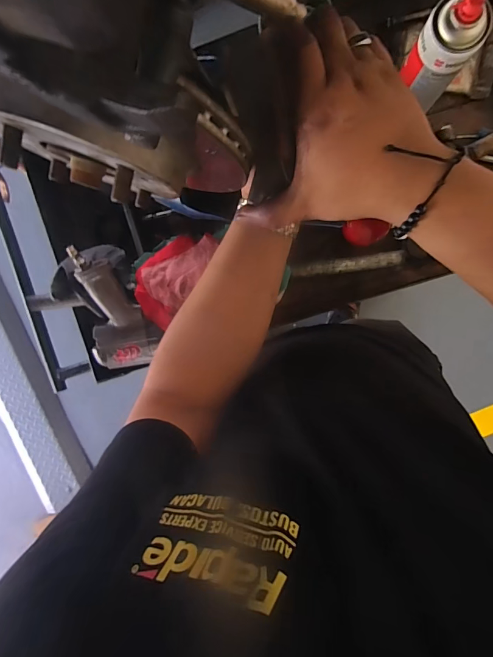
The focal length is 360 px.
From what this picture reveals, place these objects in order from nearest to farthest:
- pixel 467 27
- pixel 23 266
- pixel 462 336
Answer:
pixel 467 27 < pixel 23 266 < pixel 462 336

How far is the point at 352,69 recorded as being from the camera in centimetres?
23.2

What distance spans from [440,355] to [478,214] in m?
1.143

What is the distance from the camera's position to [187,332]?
0.378 meters

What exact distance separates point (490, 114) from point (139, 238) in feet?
1.972

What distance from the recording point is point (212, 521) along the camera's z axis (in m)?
0.221

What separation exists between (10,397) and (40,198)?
4.244 ft

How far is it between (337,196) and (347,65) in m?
0.079

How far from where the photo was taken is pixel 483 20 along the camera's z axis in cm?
38.2

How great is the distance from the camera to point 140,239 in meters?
0.624

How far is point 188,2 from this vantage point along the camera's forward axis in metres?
0.153

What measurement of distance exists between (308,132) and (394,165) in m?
0.061

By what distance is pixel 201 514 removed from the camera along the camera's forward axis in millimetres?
226

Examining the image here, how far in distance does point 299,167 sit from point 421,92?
1.107 ft

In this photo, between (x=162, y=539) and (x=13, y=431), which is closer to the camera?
(x=162, y=539)

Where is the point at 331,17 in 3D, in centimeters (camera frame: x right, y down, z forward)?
(5.5, -20.2, 23.5)

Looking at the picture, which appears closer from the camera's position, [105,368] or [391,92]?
[391,92]

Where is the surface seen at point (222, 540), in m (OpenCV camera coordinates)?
(-0.014, 0.122, 0.209)

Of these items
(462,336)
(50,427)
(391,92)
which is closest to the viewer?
(391,92)

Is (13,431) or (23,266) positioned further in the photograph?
(13,431)

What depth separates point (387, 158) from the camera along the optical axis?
9.33 inches

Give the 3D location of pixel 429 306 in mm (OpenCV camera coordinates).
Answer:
(629, -74, 1249)

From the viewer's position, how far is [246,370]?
1.299ft
